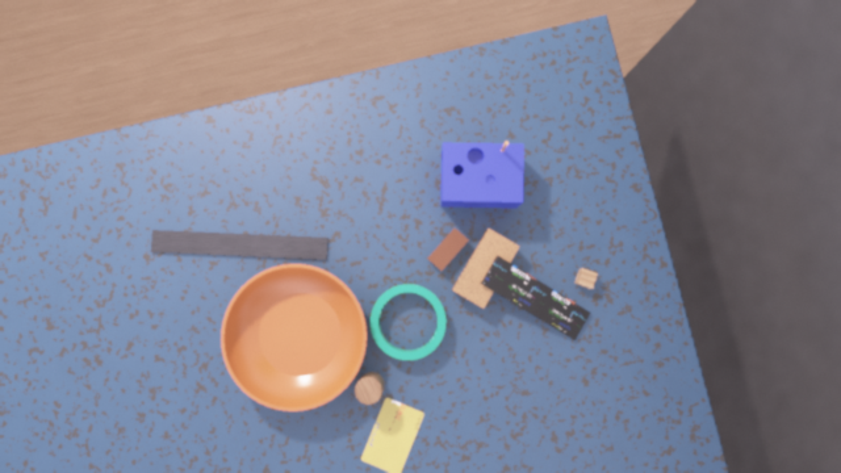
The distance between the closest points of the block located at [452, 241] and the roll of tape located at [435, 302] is 30mm.
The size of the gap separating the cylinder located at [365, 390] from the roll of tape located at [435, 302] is 31mm.
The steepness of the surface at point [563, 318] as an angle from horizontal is 13°.
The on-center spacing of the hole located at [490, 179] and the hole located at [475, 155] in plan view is 35mm.
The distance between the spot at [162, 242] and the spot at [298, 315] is 208mm.
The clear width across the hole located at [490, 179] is 12mm.
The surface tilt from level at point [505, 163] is 0°.
